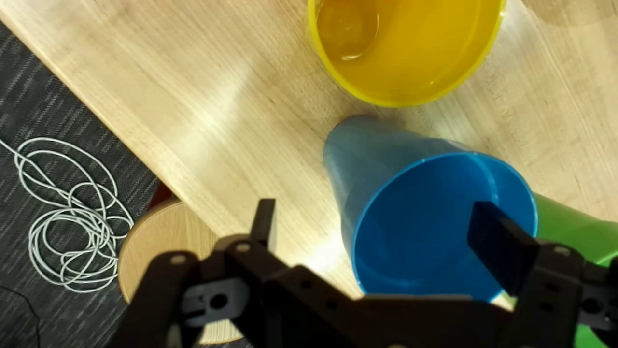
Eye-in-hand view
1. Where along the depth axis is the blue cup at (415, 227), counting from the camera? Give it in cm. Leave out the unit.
20.3
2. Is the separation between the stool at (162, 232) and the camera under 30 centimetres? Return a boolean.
false
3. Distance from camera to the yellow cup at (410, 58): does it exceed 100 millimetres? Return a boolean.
true
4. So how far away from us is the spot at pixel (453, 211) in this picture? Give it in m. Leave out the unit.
0.188
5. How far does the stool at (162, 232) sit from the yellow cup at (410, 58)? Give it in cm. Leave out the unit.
57.3
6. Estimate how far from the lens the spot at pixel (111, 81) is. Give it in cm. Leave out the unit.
26.3
